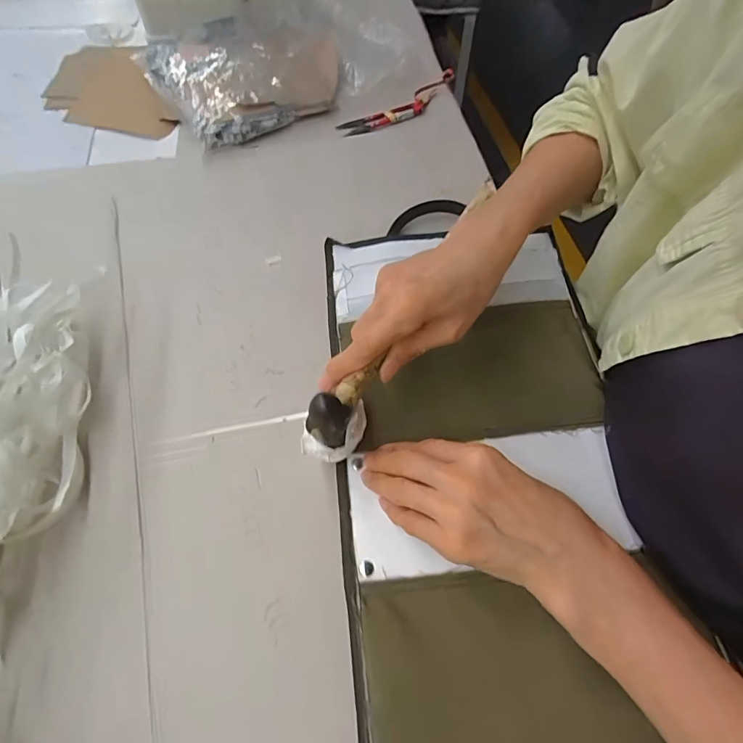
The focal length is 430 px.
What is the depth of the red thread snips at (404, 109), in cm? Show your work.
Edge pixels: (345, 136), (454, 79)
Actual span ~ 16.2 cm
Span in the image = sqrt((454 - 345)**2 + (136 - 79)**2) = 123 px
Distance = focal length * actual span / span in the image = 430 * 16.2 / 123 = 56.6 cm
